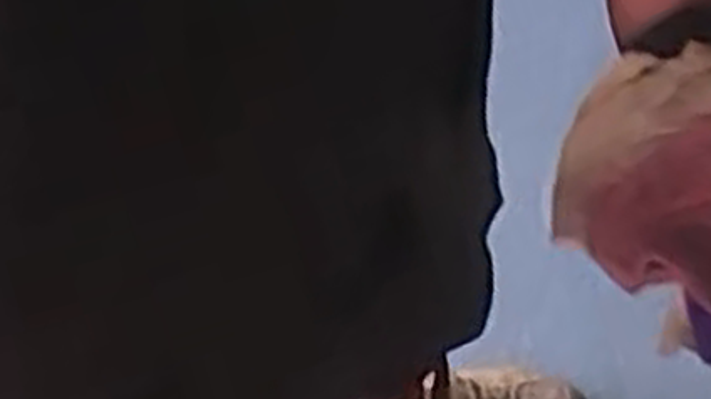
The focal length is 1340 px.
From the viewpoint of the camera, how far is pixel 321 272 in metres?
0.587

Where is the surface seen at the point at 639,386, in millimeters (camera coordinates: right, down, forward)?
(314, 207, 1466)

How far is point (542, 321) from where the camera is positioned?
4.906 ft

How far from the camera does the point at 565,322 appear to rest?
1.497m

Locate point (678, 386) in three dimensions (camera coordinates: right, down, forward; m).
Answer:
(0.361, 0.209, 1.482)

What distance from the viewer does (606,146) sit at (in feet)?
1.659

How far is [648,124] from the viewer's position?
0.501 m

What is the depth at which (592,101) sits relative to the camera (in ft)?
1.659

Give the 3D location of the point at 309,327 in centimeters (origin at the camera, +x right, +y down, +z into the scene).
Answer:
(-2.0, 5.6, 58.4)

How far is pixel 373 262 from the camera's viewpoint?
589 mm

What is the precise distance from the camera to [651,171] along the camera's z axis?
493 millimetres

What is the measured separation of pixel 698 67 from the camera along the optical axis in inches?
18.93
